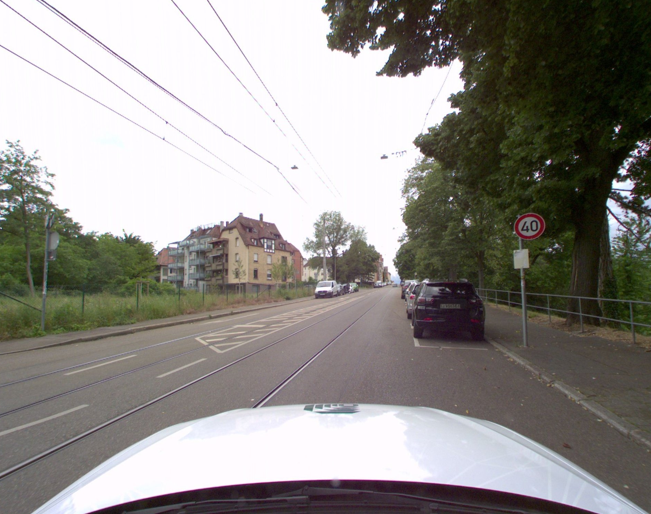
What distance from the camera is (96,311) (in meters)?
12.6

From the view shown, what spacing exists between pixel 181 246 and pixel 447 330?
249ft

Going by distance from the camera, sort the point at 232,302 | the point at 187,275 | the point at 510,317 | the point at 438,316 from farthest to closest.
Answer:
the point at 187,275, the point at 232,302, the point at 510,317, the point at 438,316

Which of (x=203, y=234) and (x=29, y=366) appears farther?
(x=203, y=234)

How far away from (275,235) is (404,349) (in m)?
66.8

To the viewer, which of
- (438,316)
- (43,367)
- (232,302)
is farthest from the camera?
(232,302)

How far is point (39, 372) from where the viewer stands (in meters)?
6.03

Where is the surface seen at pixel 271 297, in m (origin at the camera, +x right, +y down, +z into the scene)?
(-4.61, 3.46, 28.06)

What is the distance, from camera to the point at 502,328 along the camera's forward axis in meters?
10.2

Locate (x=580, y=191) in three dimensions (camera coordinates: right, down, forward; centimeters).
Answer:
(824, -207, 1091)

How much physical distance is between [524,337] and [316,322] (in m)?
7.17

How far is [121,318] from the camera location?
42.7 ft

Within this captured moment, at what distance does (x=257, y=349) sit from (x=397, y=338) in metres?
3.70

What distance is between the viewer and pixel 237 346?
795 centimetres

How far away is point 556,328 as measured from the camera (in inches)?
370

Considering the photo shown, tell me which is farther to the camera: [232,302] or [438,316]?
[232,302]

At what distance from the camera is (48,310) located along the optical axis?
10.7 metres

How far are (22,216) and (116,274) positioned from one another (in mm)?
17950

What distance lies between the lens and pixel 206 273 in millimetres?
73747

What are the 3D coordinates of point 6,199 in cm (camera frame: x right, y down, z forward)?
(-3380, -597, 3594)

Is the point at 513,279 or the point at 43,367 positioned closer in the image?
the point at 43,367

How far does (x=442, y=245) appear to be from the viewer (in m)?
20.9

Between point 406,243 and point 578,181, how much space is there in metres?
25.5
